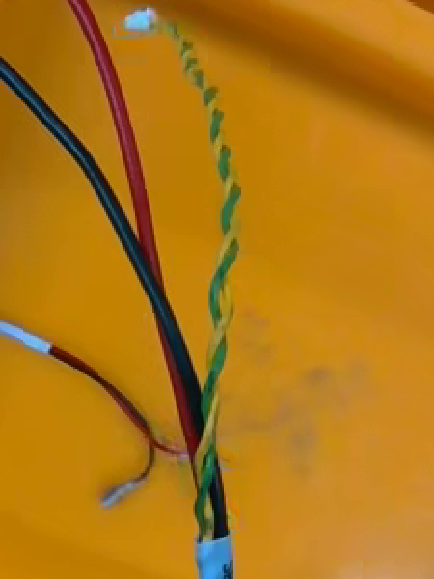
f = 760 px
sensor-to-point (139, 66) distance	0.276 metres.
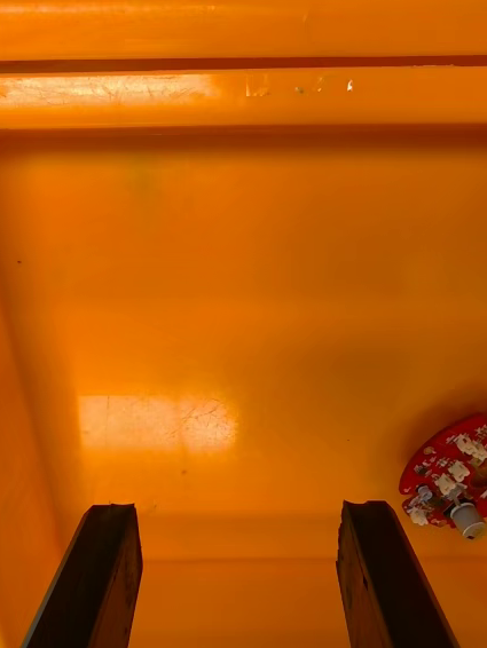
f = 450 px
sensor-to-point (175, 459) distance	0.265 metres.
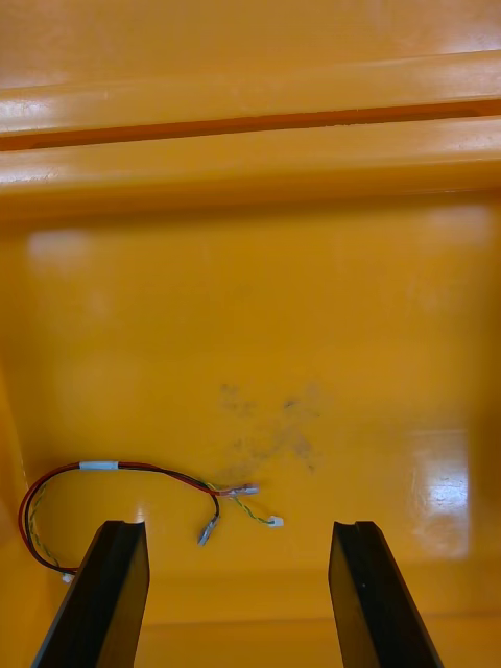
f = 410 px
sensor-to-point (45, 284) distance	0.219 metres.
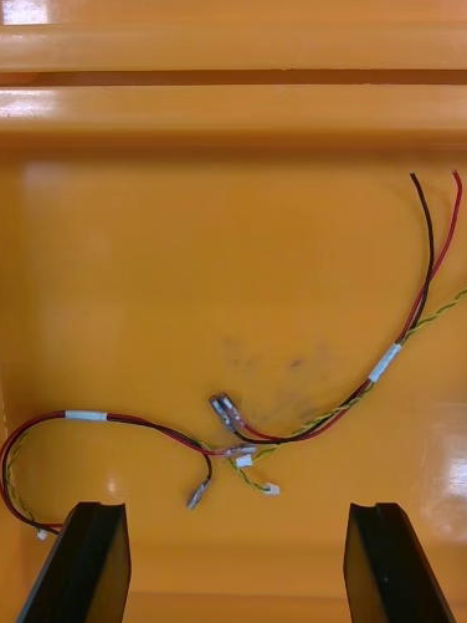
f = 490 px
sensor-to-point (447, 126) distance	0.162 metres.
